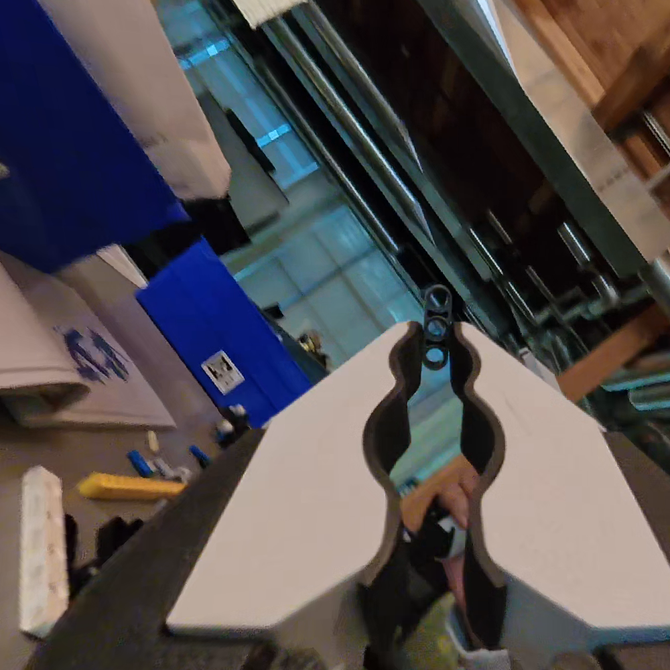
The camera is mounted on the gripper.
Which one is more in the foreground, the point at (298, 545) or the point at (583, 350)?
The point at (298, 545).

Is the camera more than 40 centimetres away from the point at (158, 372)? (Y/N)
Y.

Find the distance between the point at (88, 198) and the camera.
36.2 centimetres.

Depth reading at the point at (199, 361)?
67.1 centimetres.

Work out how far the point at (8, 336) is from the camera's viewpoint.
22.0 centimetres.

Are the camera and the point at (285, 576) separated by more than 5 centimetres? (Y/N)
Y.

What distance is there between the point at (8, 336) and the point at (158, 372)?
30.8 centimetres.

